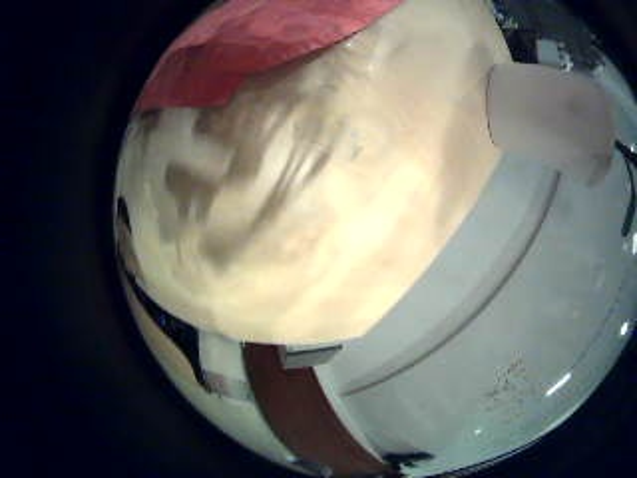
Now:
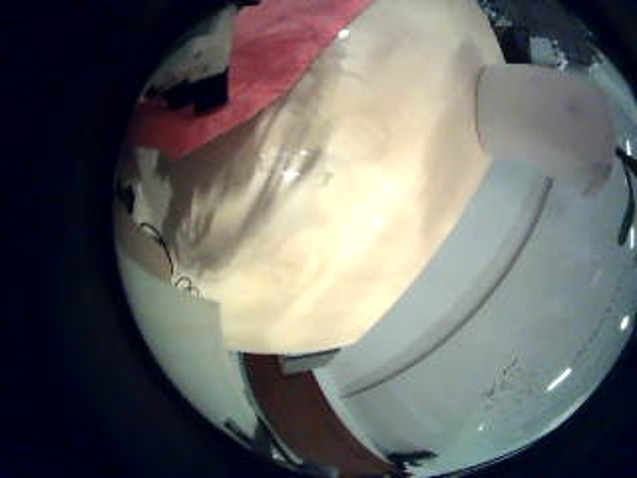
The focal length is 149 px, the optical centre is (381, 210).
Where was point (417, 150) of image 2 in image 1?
[431, 142]
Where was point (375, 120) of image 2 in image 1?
[392, 111]
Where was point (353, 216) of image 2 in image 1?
[368, 203]
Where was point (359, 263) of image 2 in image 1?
[371, 252]
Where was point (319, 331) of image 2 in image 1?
[326, 321]
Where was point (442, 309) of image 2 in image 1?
[447, 307]
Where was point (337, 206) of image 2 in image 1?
[354, 192]
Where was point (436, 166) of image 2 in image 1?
[449, 159]
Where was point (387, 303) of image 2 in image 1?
[394, 296]
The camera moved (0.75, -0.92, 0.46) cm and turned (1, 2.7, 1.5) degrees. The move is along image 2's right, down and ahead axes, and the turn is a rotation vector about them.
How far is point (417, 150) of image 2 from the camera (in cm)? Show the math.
Same point in image 1: (431, 142)
Lens distortion: small
Without the rotation = (431, 142) rotated by (-1, -2.7, -1.5) degrees = (421, 145)
Parallax in y = 145 - 150 = -5 px, too small to triangulate
Depth by eye: about 14.9 cm
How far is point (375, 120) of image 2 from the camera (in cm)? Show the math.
Same point in image 1: (392, 111)
Lens distortion: too large to triangulate
Depth by eye: about 11.2 cm
